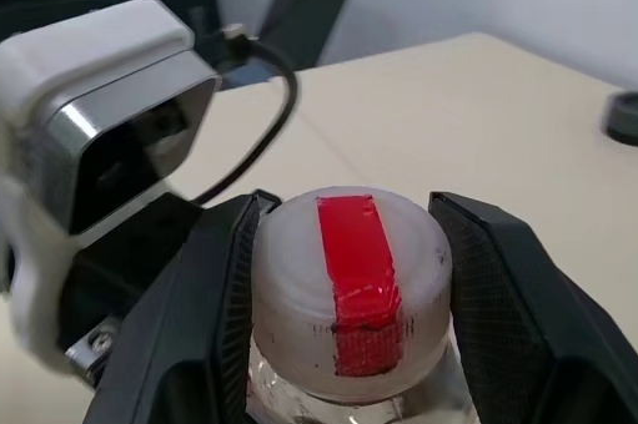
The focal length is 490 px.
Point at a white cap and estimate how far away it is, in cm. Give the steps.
Position in the image: (353, 263)
Edges: (352, 187), (352, 402)
Apparent span = 402 - 187 = 215 px
True span ≈ 3.8 cm
Distance from the camera = focal length × true span / apparent span = 490 × 3.8 / 215 = 8.7 cm
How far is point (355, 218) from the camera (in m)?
0.089
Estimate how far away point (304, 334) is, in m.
0.077
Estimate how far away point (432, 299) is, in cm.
7.9
